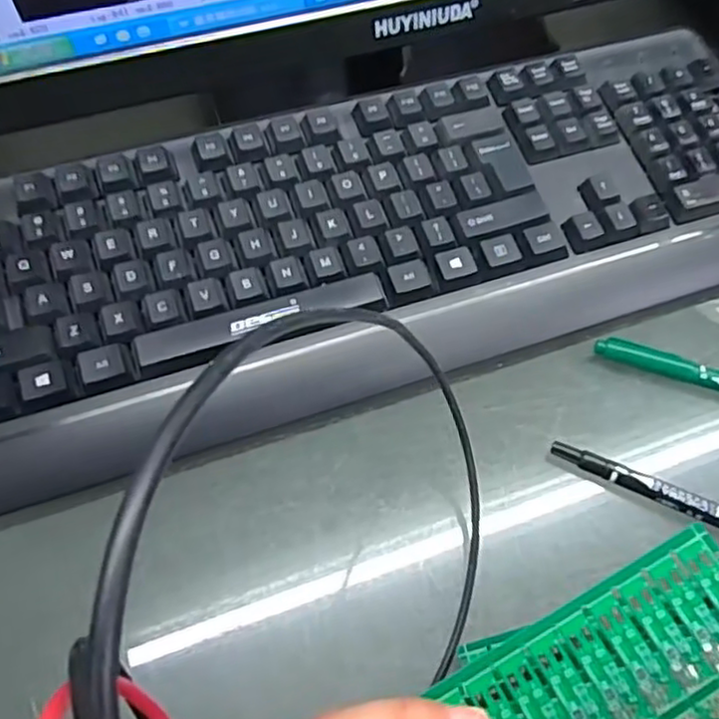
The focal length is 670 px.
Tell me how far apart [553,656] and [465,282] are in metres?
0.188

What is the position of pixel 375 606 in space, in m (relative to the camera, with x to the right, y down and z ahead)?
(0.007, 0.100, 0.271)

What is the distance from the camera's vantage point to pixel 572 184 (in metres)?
0.347

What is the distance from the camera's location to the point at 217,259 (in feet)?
1.041

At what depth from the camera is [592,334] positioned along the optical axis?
33.7cm

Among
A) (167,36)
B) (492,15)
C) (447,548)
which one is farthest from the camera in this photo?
(492,15)

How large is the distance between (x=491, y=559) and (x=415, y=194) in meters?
0.178

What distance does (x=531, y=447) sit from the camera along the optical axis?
0.308 m

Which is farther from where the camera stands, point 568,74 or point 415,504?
point 568,74

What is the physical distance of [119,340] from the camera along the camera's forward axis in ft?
0.986

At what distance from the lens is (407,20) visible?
344mm

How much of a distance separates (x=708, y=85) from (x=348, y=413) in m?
0.281

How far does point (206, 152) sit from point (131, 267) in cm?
7.1

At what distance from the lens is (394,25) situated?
342 mm

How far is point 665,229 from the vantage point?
343 millimetres

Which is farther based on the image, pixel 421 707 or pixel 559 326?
pixel 559 326

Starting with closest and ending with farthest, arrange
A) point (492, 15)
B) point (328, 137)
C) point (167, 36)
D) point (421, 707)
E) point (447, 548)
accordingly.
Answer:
point (421, 707) < point (447, 548) < point (167, 36) < point (328, 137) < point (492, 15)

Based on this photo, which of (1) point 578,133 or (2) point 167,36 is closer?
(2) point 167,36

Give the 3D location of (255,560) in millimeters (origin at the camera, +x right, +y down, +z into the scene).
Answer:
(-43, 83, 281)

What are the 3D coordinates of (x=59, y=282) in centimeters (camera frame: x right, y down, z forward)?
(-13.4, -3.4, 31.1)

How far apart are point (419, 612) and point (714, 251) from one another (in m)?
0.241

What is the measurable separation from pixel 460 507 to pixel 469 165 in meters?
0.173

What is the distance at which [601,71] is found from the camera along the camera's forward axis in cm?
37.8
